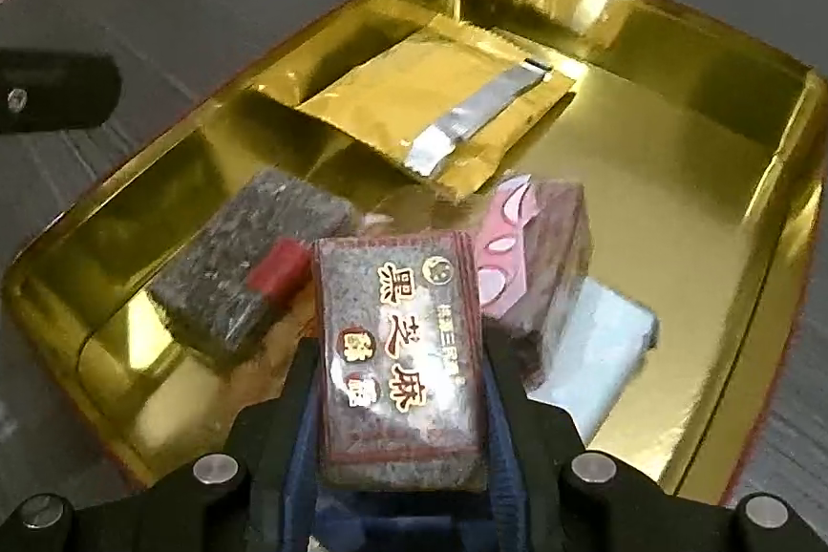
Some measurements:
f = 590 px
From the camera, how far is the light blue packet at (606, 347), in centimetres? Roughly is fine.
15 centimeters

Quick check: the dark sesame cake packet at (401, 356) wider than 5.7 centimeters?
no

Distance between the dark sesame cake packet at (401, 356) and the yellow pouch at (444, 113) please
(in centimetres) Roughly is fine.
12 centimeters

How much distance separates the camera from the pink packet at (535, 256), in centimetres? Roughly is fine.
14 centimeters

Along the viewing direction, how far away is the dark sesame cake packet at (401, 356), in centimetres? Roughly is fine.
10 centimeters

